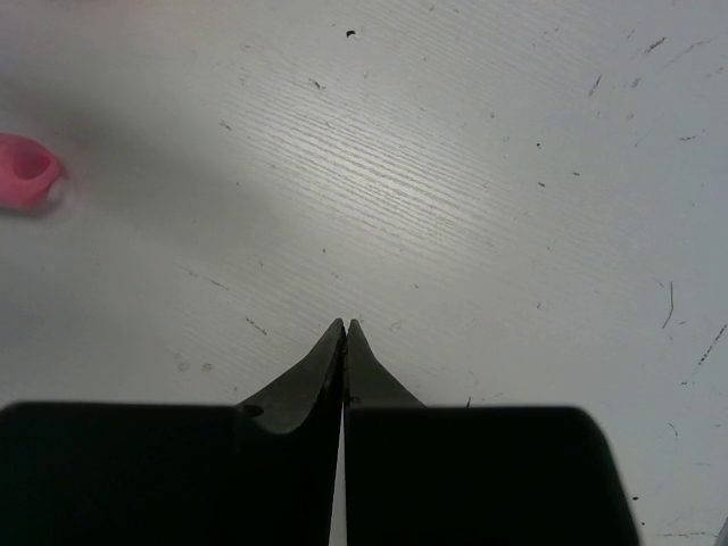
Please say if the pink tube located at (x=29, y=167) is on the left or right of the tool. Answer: Left.
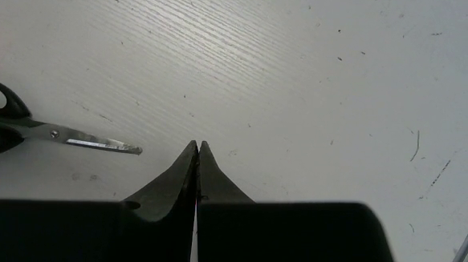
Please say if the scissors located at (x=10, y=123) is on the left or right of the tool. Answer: Left.
